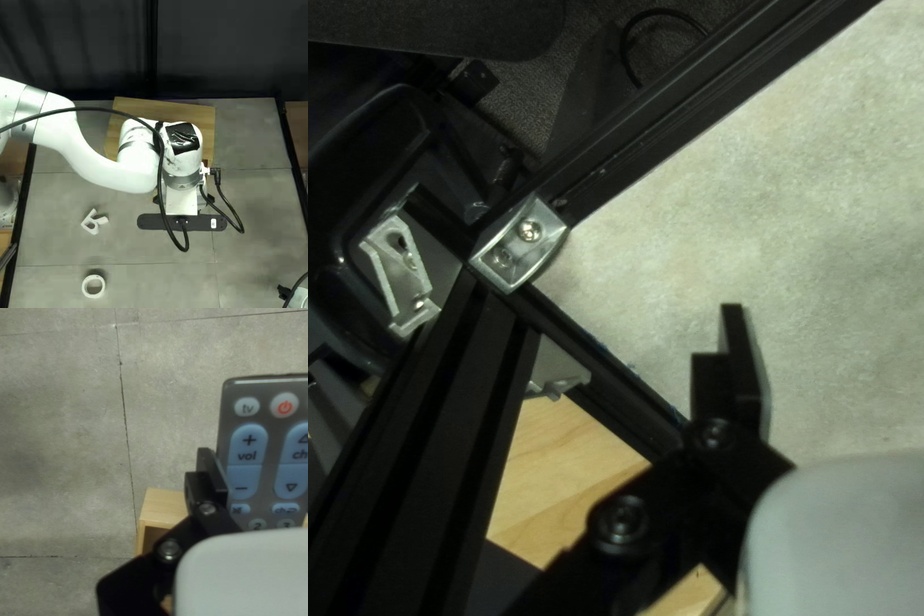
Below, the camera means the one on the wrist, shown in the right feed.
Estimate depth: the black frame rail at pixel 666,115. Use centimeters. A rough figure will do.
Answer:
about 21 cm
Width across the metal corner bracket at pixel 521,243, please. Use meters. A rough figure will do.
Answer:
about 0.02 m
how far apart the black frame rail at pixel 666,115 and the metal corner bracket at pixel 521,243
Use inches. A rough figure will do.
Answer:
about 3 in
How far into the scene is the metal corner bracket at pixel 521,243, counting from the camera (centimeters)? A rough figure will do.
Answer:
about 23 cm
